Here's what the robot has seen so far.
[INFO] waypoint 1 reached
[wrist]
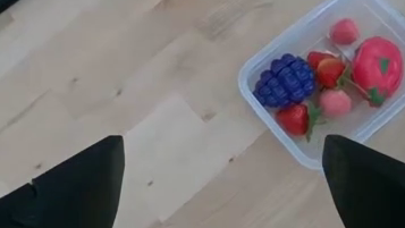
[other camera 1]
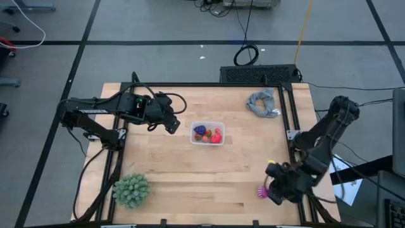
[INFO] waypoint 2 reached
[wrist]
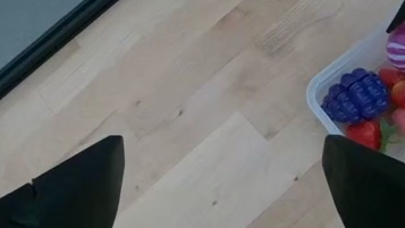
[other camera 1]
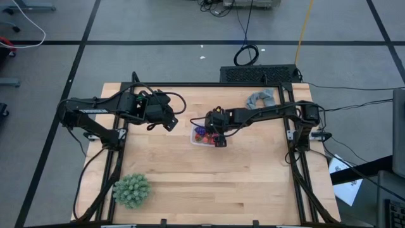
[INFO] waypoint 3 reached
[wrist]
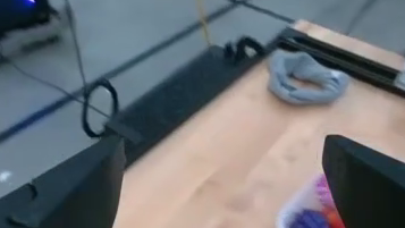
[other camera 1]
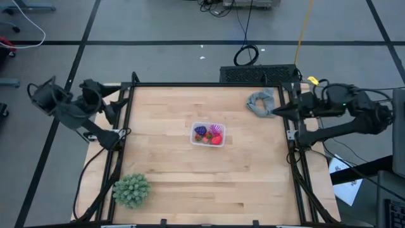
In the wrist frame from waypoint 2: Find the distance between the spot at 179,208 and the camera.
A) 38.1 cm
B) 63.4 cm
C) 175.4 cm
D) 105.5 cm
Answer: A) 38.1 cm
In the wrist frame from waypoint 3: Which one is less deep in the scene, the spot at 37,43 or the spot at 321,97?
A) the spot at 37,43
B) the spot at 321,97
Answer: B) the spot at 321,97
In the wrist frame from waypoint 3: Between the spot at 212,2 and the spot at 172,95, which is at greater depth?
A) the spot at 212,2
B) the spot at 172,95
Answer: A) the spot at 212,2
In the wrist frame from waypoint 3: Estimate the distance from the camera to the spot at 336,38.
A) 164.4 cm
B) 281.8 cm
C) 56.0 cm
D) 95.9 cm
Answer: D) 95.9 cm
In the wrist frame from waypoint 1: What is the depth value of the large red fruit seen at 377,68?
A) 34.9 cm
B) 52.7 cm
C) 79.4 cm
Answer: A) 34.9 cm
